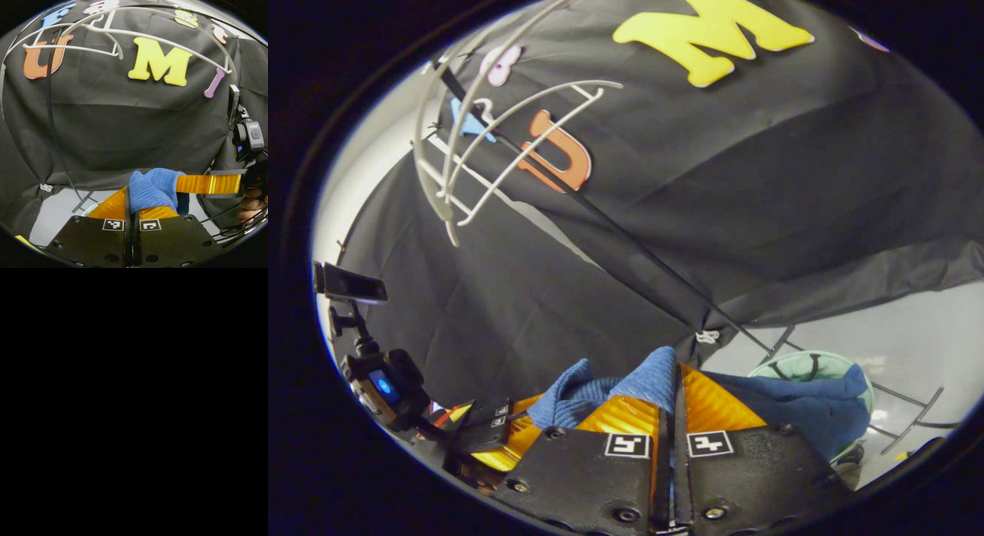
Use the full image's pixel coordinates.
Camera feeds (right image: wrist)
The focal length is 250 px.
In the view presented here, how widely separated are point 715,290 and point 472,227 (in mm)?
897

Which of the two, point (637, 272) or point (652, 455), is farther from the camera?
point (637, 272)

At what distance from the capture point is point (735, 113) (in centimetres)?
36.5

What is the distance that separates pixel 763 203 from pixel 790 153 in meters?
0.169

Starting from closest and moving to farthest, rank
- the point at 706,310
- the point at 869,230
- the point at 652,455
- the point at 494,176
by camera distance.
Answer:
the point at 652,455
the point at 869,230
the point at 494,176
the point at 706,310

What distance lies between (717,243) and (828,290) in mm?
504

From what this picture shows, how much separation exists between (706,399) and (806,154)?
57.6 centimetres

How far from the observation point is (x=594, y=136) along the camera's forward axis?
1.695 ft

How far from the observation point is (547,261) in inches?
32.35

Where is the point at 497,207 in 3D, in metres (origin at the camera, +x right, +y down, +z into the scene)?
(-0.452, -0.233, 0.723)

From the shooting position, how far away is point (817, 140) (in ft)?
1.047

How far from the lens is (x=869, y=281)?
1.753 ft

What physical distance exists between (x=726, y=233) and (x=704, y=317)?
1.319 feet

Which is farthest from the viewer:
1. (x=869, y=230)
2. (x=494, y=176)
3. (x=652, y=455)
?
(x=494, y=176)

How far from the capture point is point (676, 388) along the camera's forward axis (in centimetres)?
10.9

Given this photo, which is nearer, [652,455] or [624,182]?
[652,455]

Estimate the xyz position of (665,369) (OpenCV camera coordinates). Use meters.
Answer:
(0.021, 0.066, 0.125)

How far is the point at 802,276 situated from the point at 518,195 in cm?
99.4

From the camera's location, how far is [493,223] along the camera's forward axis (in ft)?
2.429

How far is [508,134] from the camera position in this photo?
542 millimetres

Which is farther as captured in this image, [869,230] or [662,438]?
[869,230]

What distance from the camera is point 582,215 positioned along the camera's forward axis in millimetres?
712

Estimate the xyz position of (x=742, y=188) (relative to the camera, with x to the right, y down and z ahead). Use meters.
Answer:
(0.275, -0.224, 0.502)
